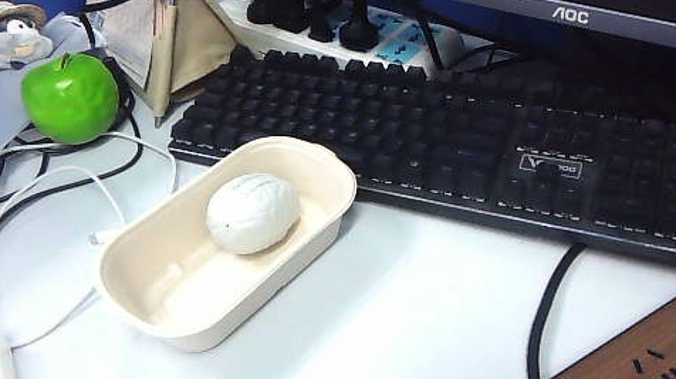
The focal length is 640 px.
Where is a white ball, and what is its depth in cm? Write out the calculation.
Pixel: (253, 210)
Endpoints: (210, 233), (294, 191)
Apparent span = sqrt((294 - 210)^2 + (233 - 191)^2) = 94 px
Real span ≈ 6.8 cm
Depth = focal length * real span / apparent span = 640 * 6.8 / 94 = 46.3 cm
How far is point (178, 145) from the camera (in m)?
0.570
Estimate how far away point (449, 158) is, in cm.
48.3
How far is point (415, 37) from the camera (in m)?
0.632
